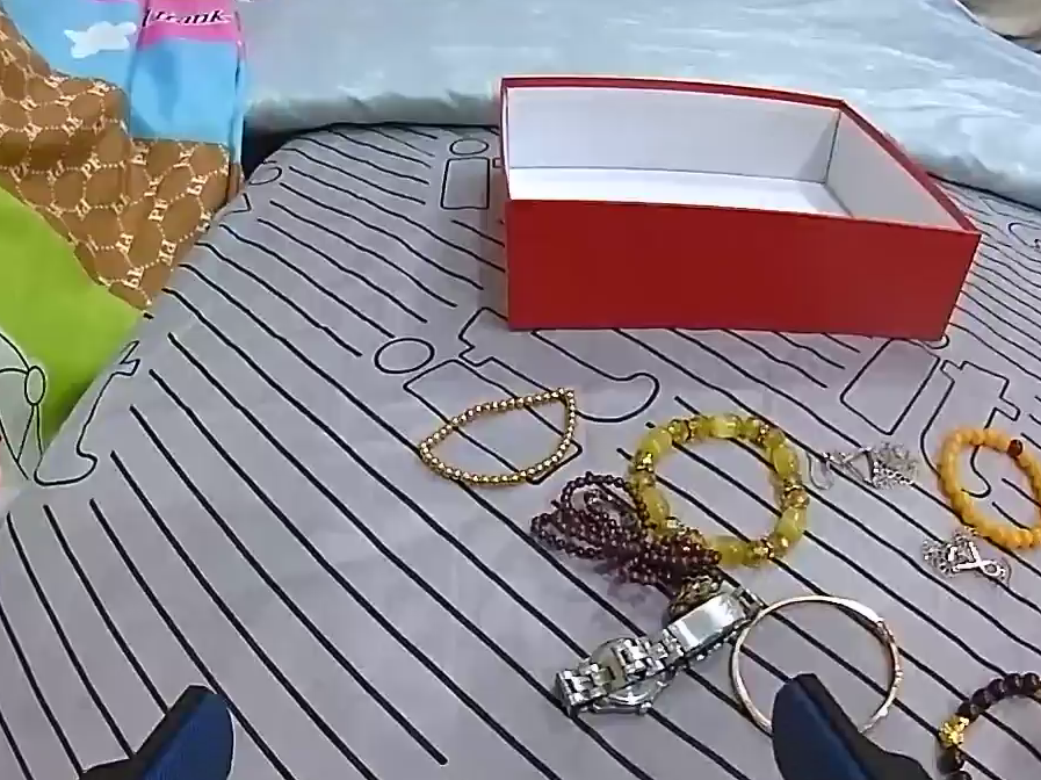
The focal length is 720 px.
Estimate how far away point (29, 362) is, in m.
0.289
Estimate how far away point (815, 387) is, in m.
0.292
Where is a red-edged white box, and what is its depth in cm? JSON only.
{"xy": [699, 244], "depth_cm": 28.3}
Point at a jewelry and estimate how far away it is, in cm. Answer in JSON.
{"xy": [550, 396], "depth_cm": 28.8}
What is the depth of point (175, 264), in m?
0.445
